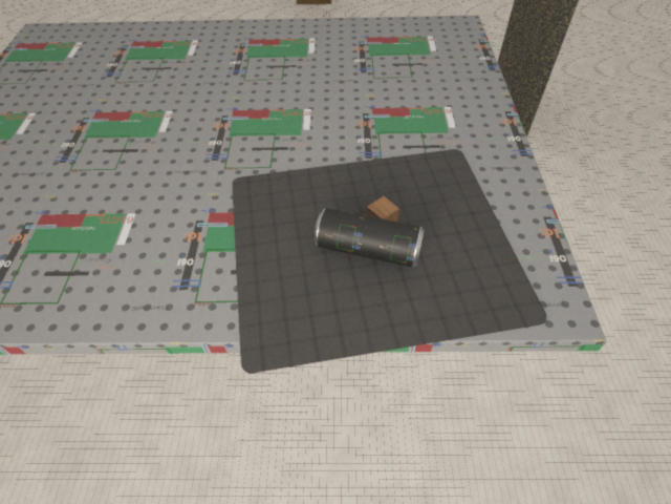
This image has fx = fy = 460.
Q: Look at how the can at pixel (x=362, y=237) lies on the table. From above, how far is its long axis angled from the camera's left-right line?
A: 16°
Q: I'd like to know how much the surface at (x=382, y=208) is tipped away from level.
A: 0°
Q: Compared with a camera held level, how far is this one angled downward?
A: 52°
